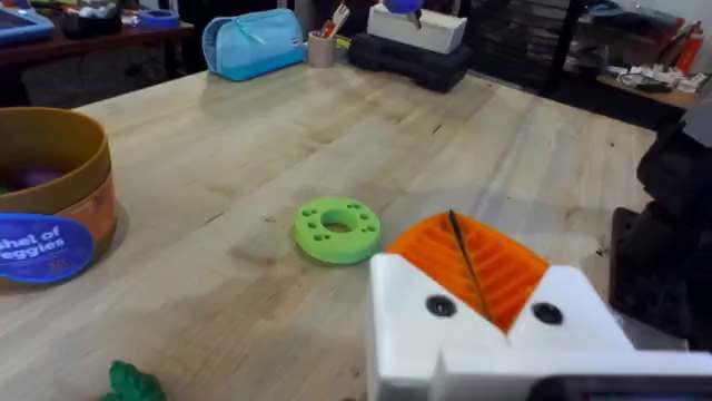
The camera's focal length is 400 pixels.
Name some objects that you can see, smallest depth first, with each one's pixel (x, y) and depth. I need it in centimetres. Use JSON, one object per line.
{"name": "purple toy vegetable", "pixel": [29, 177], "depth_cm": 36.1}
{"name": "brown round basket", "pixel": [73, 144], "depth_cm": 37.3}
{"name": "green plastic ring", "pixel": [329, 228], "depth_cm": 43.5}
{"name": "light blue pencil case", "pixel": [248, 46], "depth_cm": 73.1}
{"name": "black plastic case", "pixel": [432, 70], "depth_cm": 81.7}
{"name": "white box", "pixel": [443, 33], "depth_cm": 83.4}
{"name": "beige pen cup", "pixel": [320, 50], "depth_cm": 83.5}
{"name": "blue tape roll", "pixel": [147, 18], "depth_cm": 127.5}

